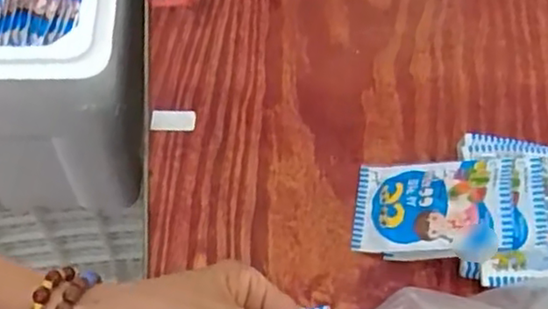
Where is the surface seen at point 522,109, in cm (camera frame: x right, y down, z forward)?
(19.4, -3.5, 51.9)

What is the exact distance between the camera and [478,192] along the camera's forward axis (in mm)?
428

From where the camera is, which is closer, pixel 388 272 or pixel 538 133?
pixel 388 272

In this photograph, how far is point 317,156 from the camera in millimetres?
486

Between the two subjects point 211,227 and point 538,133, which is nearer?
point 211,227

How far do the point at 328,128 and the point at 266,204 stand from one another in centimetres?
7.8

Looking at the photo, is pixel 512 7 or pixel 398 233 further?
pixel 512 7

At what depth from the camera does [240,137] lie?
1.627 ft

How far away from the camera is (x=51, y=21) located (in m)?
0.731

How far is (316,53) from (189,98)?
4.21 inches

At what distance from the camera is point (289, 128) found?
0.498m

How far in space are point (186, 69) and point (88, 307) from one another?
259mm

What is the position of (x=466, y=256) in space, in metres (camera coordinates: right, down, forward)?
(0.121, 0.064, 0.420)

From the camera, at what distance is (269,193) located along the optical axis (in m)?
0.469

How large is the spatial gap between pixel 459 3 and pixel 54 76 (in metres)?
0.347

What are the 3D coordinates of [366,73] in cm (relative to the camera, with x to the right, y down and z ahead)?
(7.4, -6.5, 53.0)

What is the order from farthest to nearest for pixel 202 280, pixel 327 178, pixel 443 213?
pixel 327 178 → pixel 443 213 → pixel 202 280

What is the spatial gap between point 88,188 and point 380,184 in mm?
308

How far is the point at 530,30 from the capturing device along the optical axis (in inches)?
22.21

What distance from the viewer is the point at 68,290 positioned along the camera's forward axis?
0.315 metres

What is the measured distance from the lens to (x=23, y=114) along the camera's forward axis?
542mm

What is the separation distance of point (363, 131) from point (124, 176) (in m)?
0.256

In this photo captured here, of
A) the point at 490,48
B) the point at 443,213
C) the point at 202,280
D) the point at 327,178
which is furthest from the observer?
the point at 490,48
